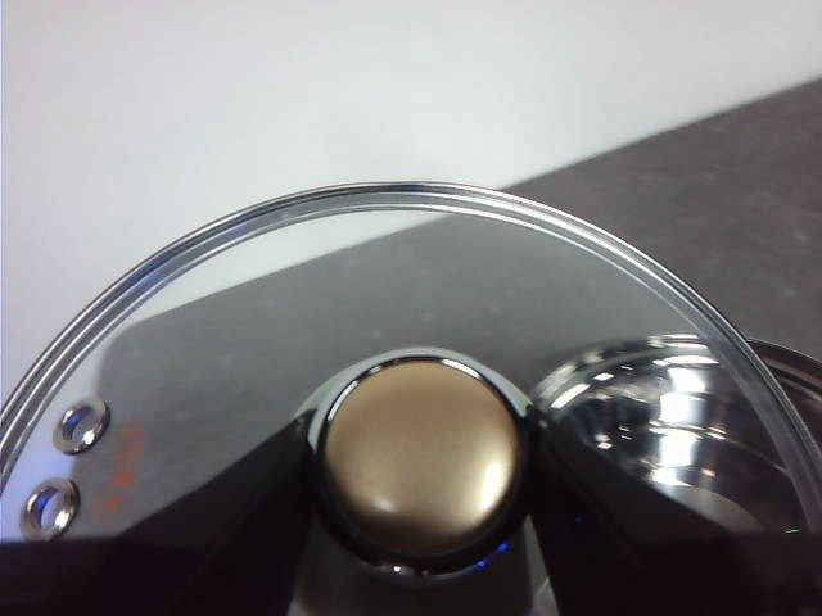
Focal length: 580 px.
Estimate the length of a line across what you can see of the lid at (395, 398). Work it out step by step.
Physical span ≈ 21.1 cm
Opposite edges: (9, 398), (787, 398)
Span in the image = 787 - 9 = 778 px
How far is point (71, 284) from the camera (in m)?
0.785
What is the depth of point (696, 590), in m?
0.062
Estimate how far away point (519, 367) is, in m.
0.589
